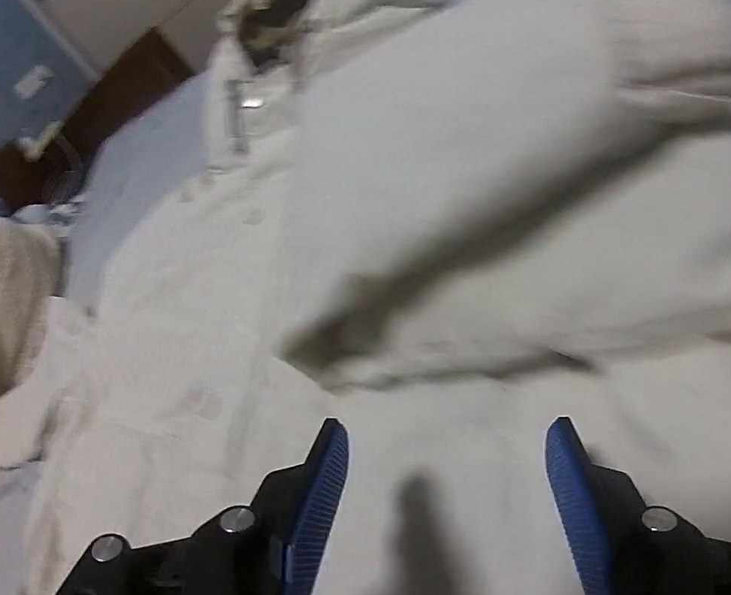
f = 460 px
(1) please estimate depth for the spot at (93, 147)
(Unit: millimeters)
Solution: 1294mm
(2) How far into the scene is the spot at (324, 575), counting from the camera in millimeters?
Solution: 142mm
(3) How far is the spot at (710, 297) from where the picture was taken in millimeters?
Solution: 116mm
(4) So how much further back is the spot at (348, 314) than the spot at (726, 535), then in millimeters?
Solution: 103mm
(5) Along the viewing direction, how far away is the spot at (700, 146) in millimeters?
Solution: 131mm
